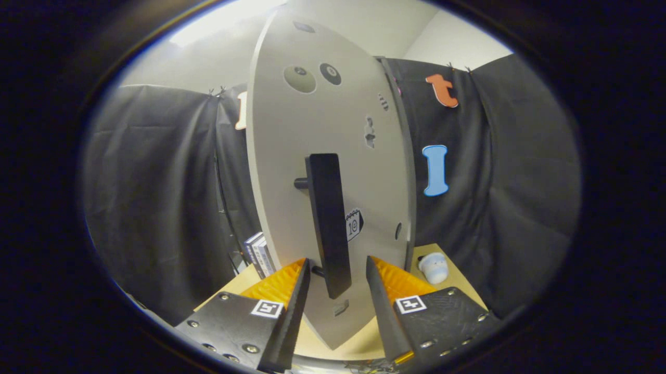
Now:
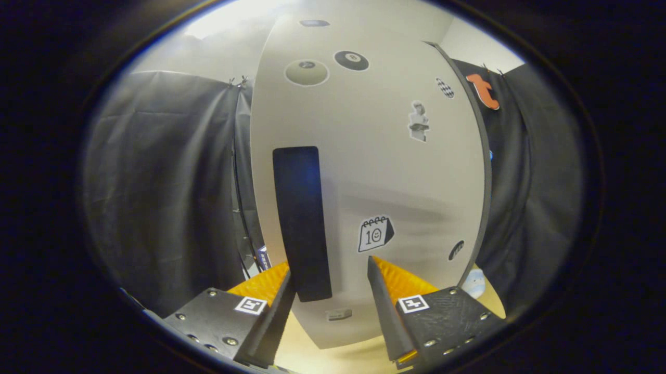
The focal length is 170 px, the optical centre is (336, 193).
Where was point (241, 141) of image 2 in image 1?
[223, 148]
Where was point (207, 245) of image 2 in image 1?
[199, 244]
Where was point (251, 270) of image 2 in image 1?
[240, 266]
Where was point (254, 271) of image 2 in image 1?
[242, 267]
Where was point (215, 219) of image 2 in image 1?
[204, 220]
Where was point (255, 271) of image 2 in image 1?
[244, 266]
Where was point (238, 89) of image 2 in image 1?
[217, 99]
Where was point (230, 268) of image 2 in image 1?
[220, 265]
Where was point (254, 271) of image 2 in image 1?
[243, 267]
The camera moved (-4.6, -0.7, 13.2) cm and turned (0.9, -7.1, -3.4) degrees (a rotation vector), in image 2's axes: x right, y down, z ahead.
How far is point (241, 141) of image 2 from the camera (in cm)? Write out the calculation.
In image 1: (223, 148)
Lens distortion: too large to triangulate
Estimated depth ~ 79.5 cm
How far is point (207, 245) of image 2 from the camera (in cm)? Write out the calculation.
In image 1: (199, 244)
Lens distortion: too large to triangulate
Estimated depth ~ 66.9 cm
